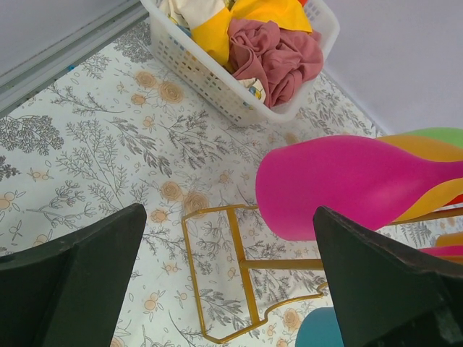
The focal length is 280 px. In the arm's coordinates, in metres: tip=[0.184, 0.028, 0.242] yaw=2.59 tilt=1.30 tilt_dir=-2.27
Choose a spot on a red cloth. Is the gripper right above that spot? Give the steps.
Red cloth: at (283, 58)
Spot straight below the gripper: (135, 256)
Offset right in the image ~ 0.160 m
Offset up in the image ~ 0.292 m
Image right, in the arm's axes = (cos(yaw), sin(yaw)) = (cos(2.59), sin(2.59)) = (-0.852, 0.524)
Image up, in the arm's axes = (-sin(yaw), cos(yaw)) = (-0.524, -0.852)
Move = offset right * image right + offset up * image up = 0.160 * (-0.852, 0.524) + 0.292 * (-0.524, -0.852) = (-0.289, -0.165) m
Target = tip + move = (0.184, 0.028) + (-0.289, -0.165) = (-0.105, -0.137) m
Length of the move = sqrt((-0.289)**2 + (-0.165)**2) = 0.333 m
Lined up (within 0.02 m)? 0.333 >= 0.02, so no
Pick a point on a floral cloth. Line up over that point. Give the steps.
Floral cloth: at (118, 135)
Spot straight below the gripper: (135, 256)
Offset right in the image ~ -0.043 m
Offset up in the image ~ 0.154 m
Image right, in the arm's axes = (cos(yaw), sin(yaw)) = (cos(2.59), sin(2.59)) = (-0.852, 0.524)
Image up, in the arm's axes = (-sin(yaw), cos(yaw)) = (-0.524, -0.852)
Move = offset right * image right + offset up * image up = -0.043 * (-0.852, 0.524) + 0.154 * (-0.524, -0.852) = (-0.044, -0.154) m
Target = tip + move = (0.184, 0.028) + (-0.044, -0.154) = (0.140, -0.126) m
Length of the move = sqrt((-0.044)**2 + (-0.154)**2) = 0.160 m
Already lined up (within 0.02 m)? 0.160 >= 0.02, so no
